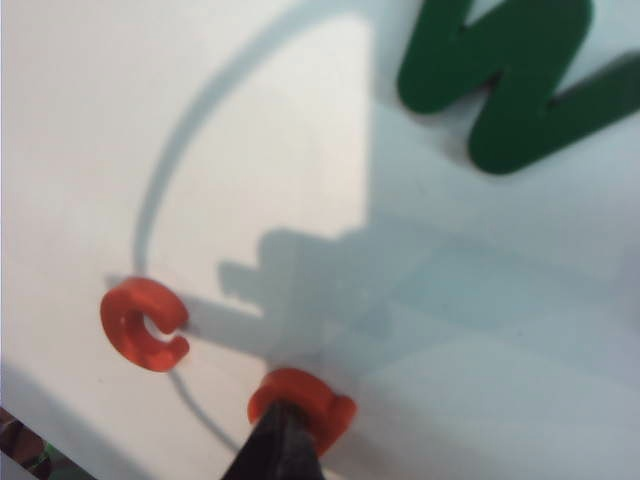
Distance from the claw tips to the green letter seen at (510, 76) is estimated at 7.6 centimeters.
